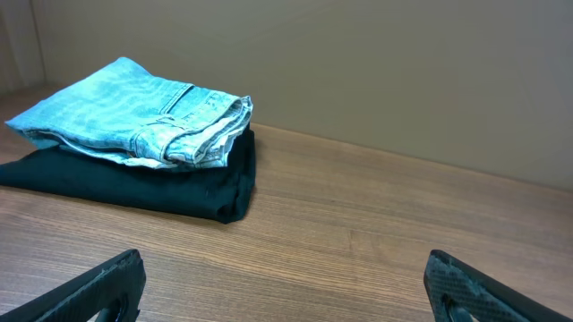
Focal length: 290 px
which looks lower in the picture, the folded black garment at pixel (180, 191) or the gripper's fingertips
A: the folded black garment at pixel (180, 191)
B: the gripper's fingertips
B
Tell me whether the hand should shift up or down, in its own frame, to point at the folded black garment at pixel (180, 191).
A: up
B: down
B
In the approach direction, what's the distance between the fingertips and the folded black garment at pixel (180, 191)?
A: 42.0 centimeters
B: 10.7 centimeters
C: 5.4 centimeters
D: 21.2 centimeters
D
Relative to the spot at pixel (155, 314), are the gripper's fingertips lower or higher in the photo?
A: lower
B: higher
B
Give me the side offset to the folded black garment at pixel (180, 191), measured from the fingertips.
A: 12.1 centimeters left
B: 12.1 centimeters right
A
